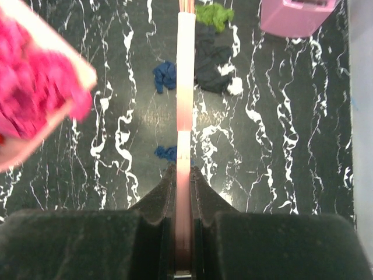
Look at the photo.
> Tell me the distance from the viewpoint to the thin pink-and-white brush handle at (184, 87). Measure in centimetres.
13.0 centimetres.
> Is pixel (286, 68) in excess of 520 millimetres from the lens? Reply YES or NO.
NO.
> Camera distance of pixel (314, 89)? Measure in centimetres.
39.3 centimetres.
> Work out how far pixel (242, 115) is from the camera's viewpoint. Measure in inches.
15.0 inches.
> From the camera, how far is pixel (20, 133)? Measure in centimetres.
17.9 centimetres.
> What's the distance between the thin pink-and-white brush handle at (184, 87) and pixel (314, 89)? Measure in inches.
13.8 inches.
